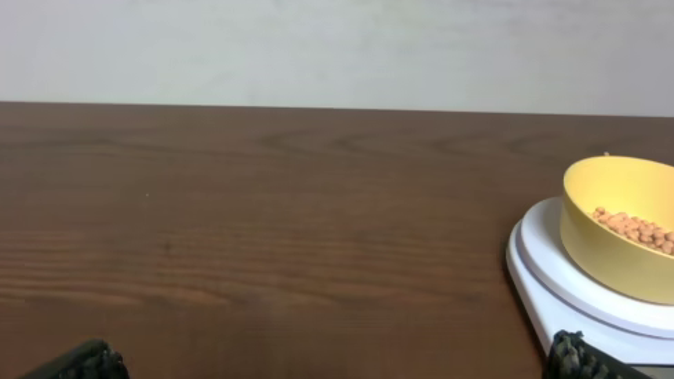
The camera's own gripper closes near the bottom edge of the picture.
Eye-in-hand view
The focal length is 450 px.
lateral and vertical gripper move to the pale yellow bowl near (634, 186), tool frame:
right by 22.6 centimetres and down by 6.1 centimetres
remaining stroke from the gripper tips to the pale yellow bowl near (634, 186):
24.0 centimetres
